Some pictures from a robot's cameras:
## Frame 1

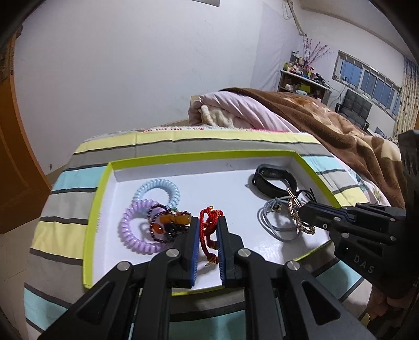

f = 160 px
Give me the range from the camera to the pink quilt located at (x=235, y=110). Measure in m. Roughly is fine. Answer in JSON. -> {"value_m": 0.52}
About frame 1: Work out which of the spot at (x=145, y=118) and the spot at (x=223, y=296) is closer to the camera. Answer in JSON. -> {"value": "spot at (x=223, y=296)"}
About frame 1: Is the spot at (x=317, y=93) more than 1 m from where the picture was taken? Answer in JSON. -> {"value": true}
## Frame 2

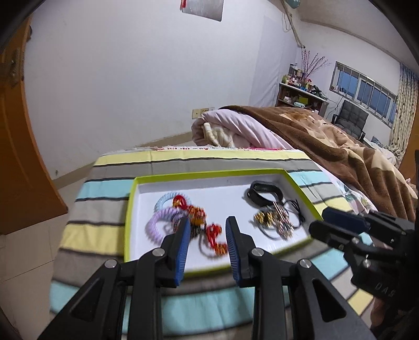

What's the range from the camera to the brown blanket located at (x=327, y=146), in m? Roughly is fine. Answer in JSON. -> {"value_m": 0.56}
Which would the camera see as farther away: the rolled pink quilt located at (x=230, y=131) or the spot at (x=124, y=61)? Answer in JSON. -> {"value": "spot at (x=124, y=61)"}
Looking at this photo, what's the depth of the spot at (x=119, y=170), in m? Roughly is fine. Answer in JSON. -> {"value_m": 0.29}
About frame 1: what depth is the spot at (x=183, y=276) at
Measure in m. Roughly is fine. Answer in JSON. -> {"value_m": 0.06}
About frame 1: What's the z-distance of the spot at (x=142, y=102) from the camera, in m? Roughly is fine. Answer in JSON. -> {"value_m": 0.99}
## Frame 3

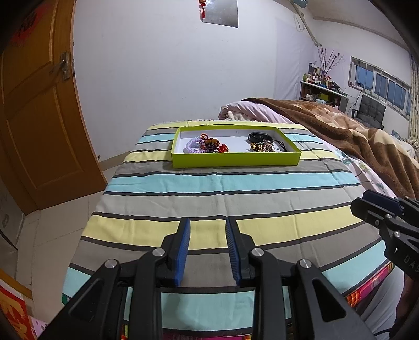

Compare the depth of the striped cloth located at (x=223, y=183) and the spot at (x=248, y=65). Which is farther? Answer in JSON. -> {"value": "spot at (x=248, y=65)"}
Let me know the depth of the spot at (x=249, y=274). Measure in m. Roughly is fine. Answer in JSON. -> {"value_m": 0.07}
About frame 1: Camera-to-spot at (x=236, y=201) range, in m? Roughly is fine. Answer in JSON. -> {"value_m": 0.19}
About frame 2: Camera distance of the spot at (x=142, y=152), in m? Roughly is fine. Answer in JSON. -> {"value_m": 0.35}
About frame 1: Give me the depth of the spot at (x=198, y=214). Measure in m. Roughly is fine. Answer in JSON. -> {"value_m": 0.17}
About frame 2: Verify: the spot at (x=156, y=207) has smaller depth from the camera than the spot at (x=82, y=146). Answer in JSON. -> {"value": true}
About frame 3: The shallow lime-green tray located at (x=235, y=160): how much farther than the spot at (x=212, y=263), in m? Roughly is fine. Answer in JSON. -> {"value_m": 0.14}
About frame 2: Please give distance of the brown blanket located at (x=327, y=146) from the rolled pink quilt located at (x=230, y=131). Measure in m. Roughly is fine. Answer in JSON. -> {"value_m": 0.45}
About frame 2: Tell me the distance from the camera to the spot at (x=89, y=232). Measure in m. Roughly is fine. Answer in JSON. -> {"value_m": 0.18}
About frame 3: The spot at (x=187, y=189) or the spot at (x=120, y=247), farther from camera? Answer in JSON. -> {"value": "spot at (x=187, y=189)"}
